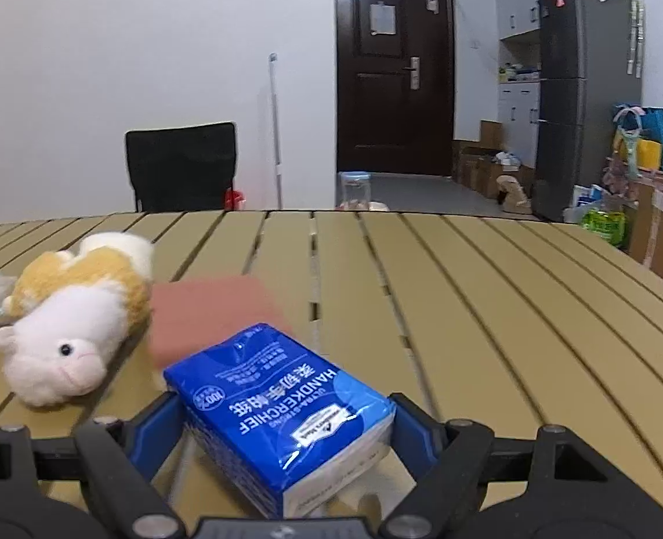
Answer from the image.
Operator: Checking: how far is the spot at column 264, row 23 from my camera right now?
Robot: About 1.51 metres
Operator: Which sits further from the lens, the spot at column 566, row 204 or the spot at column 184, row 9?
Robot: The spot at column 566, row 204
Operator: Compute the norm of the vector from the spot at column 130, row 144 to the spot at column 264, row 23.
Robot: About 0.76 metres
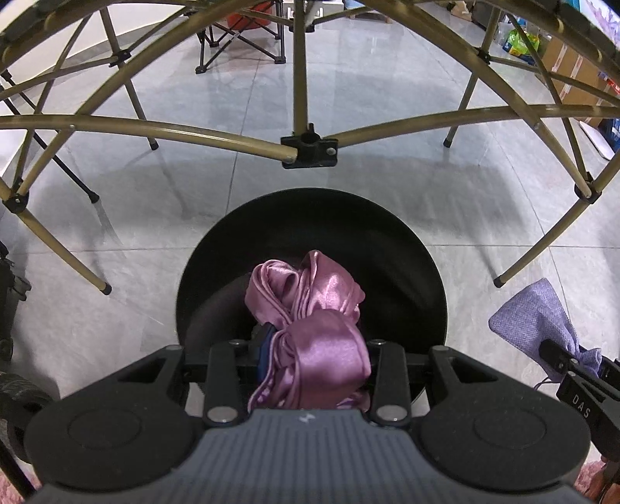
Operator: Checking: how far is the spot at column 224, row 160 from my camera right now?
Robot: About 0.66 metres
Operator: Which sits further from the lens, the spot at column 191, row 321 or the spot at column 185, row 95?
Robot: The spot at column 185, row 95
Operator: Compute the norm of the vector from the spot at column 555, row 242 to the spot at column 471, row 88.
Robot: About 0.47 metres
